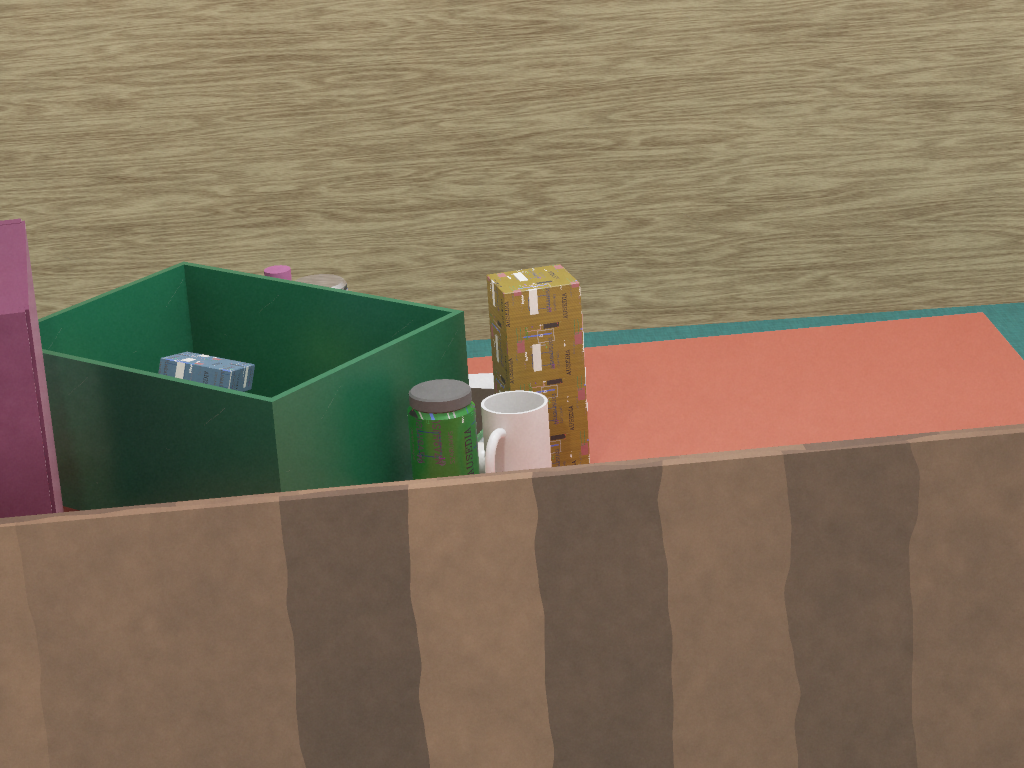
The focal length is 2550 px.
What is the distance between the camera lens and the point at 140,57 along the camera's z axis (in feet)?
16.72

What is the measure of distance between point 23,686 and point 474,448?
1.870 ft

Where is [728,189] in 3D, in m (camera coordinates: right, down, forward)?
(0.443, -0.398, 5.224)

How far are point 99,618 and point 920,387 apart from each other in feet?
3.51

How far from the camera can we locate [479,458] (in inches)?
103.57

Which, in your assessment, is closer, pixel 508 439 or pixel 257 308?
pixel 508 439

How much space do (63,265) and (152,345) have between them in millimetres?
2449

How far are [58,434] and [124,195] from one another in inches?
102.78

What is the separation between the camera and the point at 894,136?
17.047 feet

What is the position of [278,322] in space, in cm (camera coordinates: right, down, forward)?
(-25.7, -6.8, 281.0)

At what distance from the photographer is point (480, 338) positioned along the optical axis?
531.8 cm

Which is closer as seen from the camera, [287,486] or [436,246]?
[287,486]

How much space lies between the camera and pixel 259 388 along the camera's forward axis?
2.86 metres

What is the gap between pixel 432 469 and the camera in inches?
100.32

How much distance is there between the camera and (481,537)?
85.56 inches

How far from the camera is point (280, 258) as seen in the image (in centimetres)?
524.6

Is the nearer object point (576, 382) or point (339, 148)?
point (576, 382)
